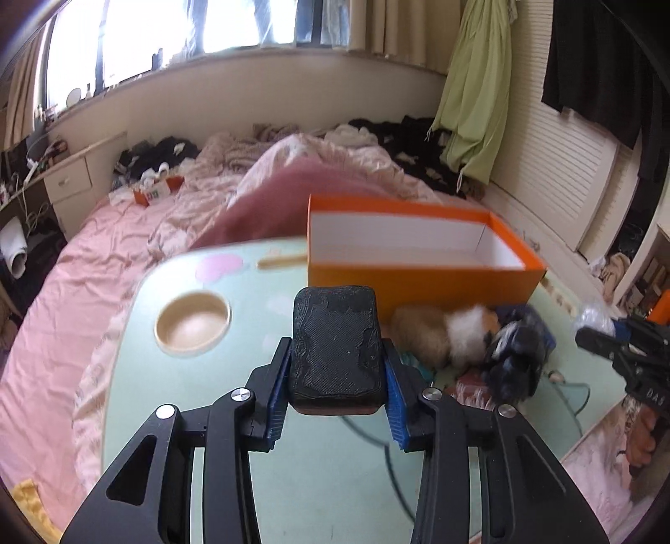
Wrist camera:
Quick check: how far is the pale green table at column 318, row 460 from the wooden stick at column 280, row 260? Answer in a sentence. Answer: That's roughly 215 mm.
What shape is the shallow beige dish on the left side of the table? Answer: It is roughly round with softly flattened edges.
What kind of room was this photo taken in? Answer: It was taken in a cluttered bedroom, with a bed under a wide window.
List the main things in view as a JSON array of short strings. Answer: ["black gripper", "black rectangular block", "orange box with a white inside", "shallow beige dish", "pale green table", "pile of small items", "pink bedding", "green cloth", "window", "curtains", "white drawer unit", "dark clothes"]
